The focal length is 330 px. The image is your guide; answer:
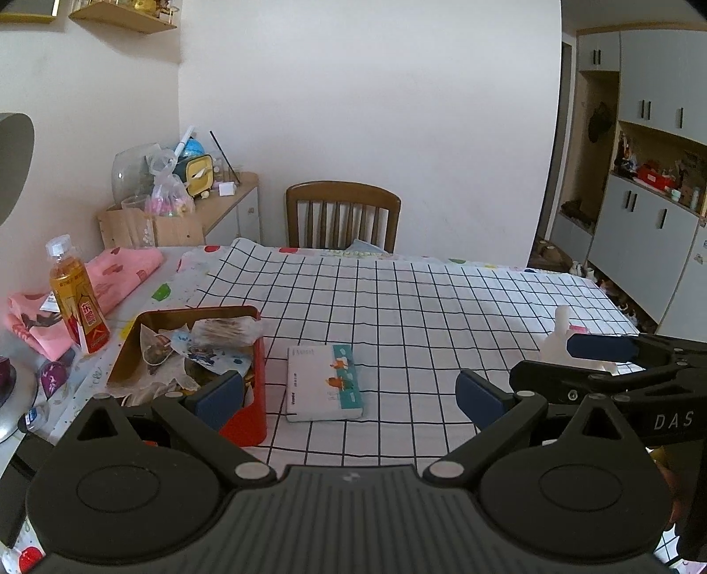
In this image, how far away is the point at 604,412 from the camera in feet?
0.22

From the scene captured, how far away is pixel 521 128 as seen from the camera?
116.4 cm

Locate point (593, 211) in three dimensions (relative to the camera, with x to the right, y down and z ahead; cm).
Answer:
(224.8, -76.4, 238.1)

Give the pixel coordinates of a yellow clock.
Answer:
(199, 176)

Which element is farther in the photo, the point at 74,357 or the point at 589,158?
the point at 589,158

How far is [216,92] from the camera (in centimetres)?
107.8

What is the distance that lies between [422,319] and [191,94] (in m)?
1.28

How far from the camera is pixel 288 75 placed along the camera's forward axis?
1068mm

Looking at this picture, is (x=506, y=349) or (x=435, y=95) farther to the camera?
(x=435, y=95)

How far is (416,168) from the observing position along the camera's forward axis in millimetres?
1275

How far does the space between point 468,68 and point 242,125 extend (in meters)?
0.95

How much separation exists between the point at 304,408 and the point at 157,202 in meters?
0.72

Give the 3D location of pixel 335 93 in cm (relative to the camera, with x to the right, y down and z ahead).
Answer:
(-5.8, -77.9, 111.7)

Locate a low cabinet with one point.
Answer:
[230, 207]

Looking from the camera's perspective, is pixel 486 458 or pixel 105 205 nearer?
pixel 486 458

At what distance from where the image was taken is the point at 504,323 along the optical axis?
539 mm

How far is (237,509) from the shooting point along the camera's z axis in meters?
0.05

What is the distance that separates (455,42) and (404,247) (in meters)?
0.94

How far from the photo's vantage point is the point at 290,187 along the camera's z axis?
123.6 cm
